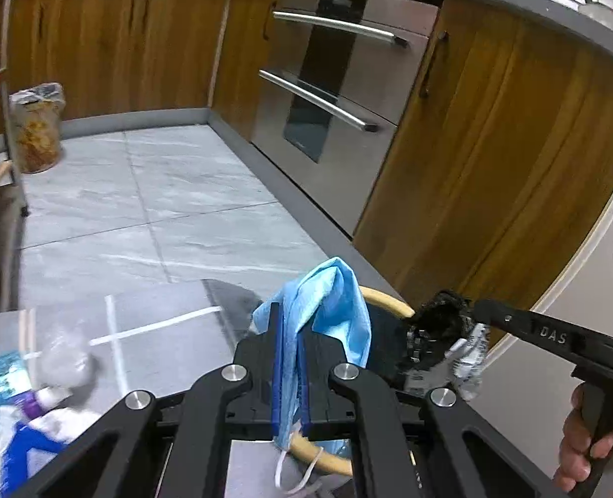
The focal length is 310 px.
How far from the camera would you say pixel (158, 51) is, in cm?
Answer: It's 103.5 cm away.
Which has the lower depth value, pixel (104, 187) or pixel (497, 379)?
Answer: That's pixel (497, 379).
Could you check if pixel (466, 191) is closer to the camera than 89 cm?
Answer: Yes
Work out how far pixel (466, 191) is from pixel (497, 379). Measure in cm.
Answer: Roughly 34.1 cm.
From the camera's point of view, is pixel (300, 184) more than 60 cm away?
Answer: Yes
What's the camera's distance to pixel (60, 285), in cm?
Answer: 54.9 cm, roughly.
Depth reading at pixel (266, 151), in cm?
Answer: Roughly 104.4 cm from the viewpoint.
